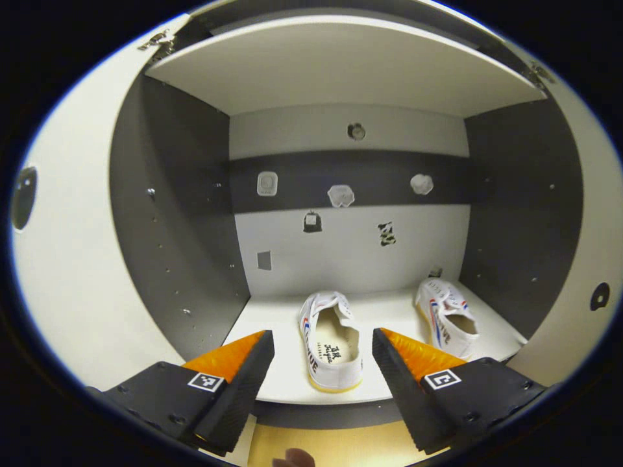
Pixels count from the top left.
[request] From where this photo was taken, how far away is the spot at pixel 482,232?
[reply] Close to 31.0 cm.
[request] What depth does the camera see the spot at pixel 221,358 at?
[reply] Maybe 9.2 cm.
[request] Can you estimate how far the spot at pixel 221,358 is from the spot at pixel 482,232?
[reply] I get 45.7 cm.
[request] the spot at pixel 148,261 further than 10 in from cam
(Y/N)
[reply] N.
